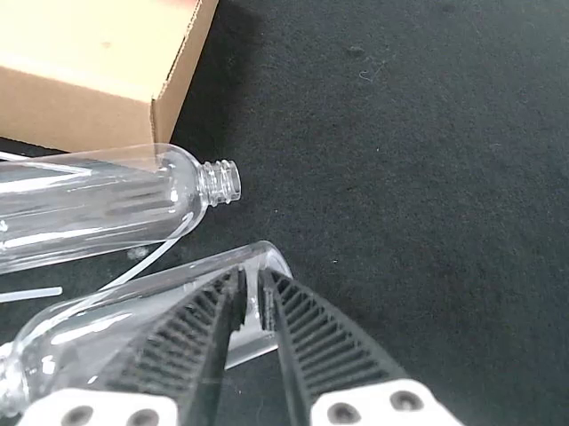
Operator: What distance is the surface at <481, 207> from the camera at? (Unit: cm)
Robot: 22 cm
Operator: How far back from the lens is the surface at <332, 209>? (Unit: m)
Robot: 0.20 m
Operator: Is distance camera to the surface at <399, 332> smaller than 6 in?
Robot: nope
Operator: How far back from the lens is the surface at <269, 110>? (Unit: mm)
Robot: 219 mm
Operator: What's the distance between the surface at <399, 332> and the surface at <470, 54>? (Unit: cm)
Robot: 20 cm
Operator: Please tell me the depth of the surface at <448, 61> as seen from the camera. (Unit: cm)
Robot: 26 cm
